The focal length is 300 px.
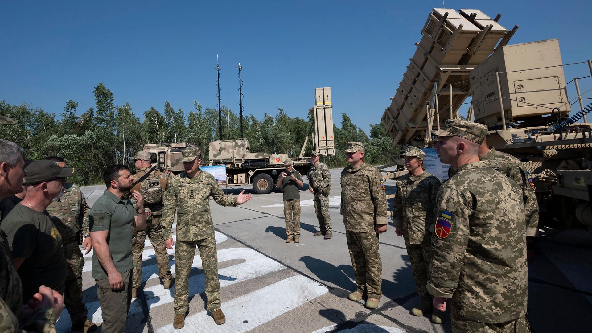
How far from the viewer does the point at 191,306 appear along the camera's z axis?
11.1ft

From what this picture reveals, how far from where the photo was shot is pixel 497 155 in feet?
10.1

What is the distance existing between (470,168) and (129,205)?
270 centimetres

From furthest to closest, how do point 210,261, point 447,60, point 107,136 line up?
point 107,136 > point 447,60 > point 210,261

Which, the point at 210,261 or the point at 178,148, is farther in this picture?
the point at 178,148

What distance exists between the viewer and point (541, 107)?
542 cm

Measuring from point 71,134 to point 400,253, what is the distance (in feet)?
121

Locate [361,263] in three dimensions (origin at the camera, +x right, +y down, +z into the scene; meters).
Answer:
(0.74, 1.09, 3.41)

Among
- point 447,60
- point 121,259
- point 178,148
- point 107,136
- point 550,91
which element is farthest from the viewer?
point 107,136

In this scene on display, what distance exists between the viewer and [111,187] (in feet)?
8.49

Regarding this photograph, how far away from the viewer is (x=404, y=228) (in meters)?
3.26

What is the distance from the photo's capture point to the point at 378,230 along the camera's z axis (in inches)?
131

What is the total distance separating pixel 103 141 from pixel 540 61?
35.9 metres

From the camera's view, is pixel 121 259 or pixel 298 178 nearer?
pixel 121 259

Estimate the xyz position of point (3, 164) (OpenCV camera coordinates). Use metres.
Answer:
(-1.20, -0.01, 1.25)

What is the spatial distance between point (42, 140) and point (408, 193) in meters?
37.1

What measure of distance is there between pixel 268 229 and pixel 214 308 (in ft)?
12.9

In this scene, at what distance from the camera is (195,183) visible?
10.6 ft

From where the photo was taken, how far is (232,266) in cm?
460

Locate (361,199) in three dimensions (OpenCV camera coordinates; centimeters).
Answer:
(73, 36, 338)

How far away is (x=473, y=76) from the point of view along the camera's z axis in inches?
261

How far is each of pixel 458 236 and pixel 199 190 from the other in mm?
2469

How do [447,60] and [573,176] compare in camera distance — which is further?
[447,60]
